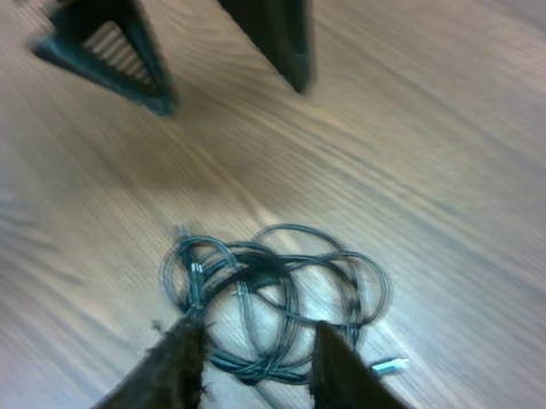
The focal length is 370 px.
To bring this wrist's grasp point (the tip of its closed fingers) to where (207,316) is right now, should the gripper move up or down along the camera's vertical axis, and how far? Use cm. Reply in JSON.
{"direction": "down", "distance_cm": 6.0}

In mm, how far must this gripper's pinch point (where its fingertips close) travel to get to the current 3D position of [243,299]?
227

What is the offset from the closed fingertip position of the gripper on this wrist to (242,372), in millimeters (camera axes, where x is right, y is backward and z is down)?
(-21, -199, 100)

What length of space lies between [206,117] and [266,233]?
0.468 feet

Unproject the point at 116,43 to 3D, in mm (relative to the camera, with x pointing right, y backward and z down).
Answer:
(-87, -202, -90)

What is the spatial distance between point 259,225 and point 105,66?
190mm

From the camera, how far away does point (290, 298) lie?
1.033 ft

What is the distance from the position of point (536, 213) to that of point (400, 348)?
17.7cm

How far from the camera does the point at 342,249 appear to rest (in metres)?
0.329

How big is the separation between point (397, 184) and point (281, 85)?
0.161 m

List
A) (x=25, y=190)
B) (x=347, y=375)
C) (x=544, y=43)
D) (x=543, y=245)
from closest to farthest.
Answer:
(x=347, y=375) < (x=543, y=245) < (x=25, y=190) < (x=544, y=43)

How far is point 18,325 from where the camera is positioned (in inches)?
12.29

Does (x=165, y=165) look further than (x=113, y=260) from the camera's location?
Yes

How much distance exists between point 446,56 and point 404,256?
0.771ft

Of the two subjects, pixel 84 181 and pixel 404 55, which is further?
pixel 404 55

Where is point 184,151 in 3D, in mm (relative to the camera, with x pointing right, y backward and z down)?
(-89, -371, -53)

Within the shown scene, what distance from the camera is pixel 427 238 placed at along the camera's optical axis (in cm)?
33.2

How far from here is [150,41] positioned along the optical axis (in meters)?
0.214

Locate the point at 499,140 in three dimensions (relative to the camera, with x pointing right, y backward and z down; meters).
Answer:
(0.222, -0.366, -0.063)

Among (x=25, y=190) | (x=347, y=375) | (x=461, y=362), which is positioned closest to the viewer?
(x=347, y=375)

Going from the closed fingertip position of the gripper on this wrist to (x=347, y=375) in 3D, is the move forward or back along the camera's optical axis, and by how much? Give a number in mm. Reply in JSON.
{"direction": "back", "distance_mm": 24}

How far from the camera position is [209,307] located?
314 millimetres

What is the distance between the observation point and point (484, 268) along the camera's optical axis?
320 millimetres

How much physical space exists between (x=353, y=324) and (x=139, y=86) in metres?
0.240

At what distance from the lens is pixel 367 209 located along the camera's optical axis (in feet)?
1.124

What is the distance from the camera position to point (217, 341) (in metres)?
0.304

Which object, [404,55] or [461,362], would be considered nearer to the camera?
[461,362]
